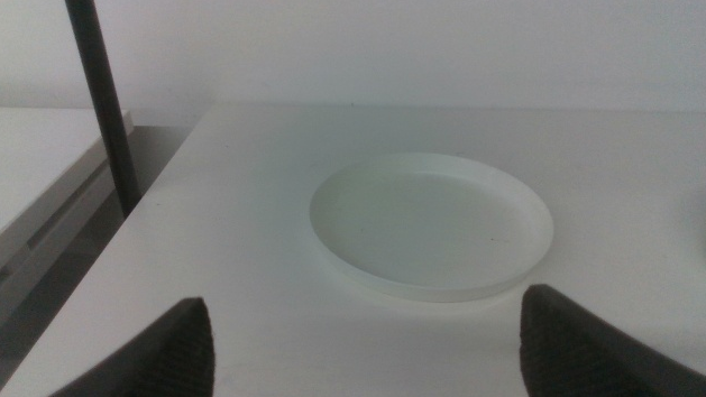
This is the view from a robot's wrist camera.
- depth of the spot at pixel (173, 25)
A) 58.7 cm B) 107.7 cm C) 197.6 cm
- A) 58.7 cm
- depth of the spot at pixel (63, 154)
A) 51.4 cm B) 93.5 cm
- A) 51.4 cm
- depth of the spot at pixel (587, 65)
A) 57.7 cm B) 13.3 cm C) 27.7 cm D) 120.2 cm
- A) 57.7 cm
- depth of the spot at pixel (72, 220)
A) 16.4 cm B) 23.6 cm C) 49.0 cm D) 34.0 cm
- C) 49.0 cm
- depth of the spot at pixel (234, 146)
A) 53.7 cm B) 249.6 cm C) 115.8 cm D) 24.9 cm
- A) 53.7 cm
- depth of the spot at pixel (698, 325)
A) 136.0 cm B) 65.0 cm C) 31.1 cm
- C) 31.1 cm
